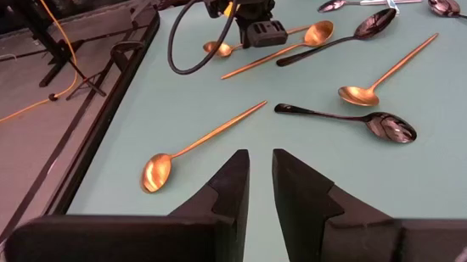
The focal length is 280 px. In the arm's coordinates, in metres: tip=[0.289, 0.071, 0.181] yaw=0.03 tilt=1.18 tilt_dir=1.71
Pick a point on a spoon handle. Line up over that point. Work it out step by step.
Spoon handle: at (227, 125)
Going straight down, the gripper lands: below the picture
Gap right in the picture ≈ -0.064 m
Gap up in the picture ≈ 0.200 m
Picture right, in the arm's axes = (cos(yaw), sin(yaw)) = (cos(0.03), sin(0.03)) = (1.000, 0.030)
Picture up, in the arm's axes = (-sin(yaw), cos(yaw)) = (-0.030, 1.000)
Move = gap right · picture right + gap up · picture up = -0.064 · (1.000, 0.030) + 0.200 · (-0.030, 1.000) = (-0.070, 0.198) m
Target = tip + move = (0.289, 0.071) + (-0.070, 0.198) = (0.219, 0.269) m
Distance to move = √((-0.070)² + 0.198²) = 0.210 m
Lined up before moving (within 0.02 m)? 0.210 ≥ 0.02, so no
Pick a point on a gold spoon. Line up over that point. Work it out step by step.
Gold spoon: at (156, 172)
Going straight down, the gripper lands: below the picture
Gap right in the picture ≈ -0.157 m
Gap up in the picture ≈ 0.136 m
Picture right, in the arm's axes = (cos(yaw), sin(yaw)) = (cos(0.03), sin(0.03)) = (1.000, 0.030)
Picture up, in the arm's axes = (-sin(yaw), cos(yaw)) = (-0.030, 1.000)
Move = gap right · picture right + gap up · picture up = -0.157 · (1.000, 0.030) + 0.136 · (-0.030, 1.000) = (-0.161, 0.131) m
Target = tip + move = (0.289, 0.071) + (-0.161, 0.131) = (0.128, 0.202) m
Distance to move = √((-0.161)² + 0.131²) = 0.208 m
Lined up before moving (within 0.02 m)? 0.208 ≥ 0.02, so no
